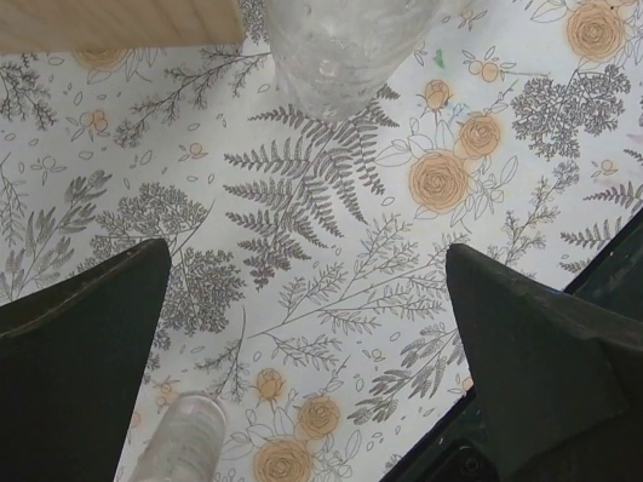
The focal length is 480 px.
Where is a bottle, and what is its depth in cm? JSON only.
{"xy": [183, 451], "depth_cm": 24.3}
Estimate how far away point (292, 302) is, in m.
0.311
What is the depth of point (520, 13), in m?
0.313
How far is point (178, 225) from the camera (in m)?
0.307
